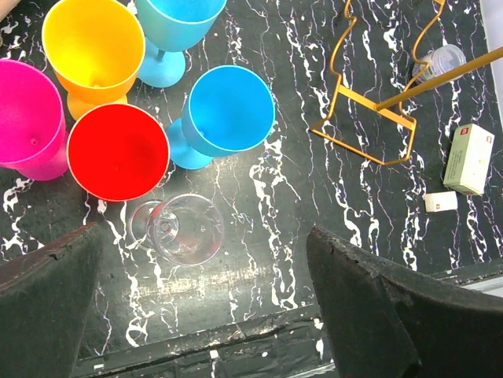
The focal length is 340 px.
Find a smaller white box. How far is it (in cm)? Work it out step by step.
Location: (441, 201)
Edges: (425, 203), (457, 200)
Span in pixels = sqrt((457 - 425)^2 + (203 - 200)^2) = 32 px
Actual span: about 5.7 cm
Distance from the camera = focal length * actual span / span in pixels = 340 * 5.7 / 32 = 60.6 cm
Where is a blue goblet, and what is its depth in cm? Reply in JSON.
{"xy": [223, 126], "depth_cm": 40.2}
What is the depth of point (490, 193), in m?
0.63
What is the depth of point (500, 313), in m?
0.05
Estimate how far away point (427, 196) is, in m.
0.58
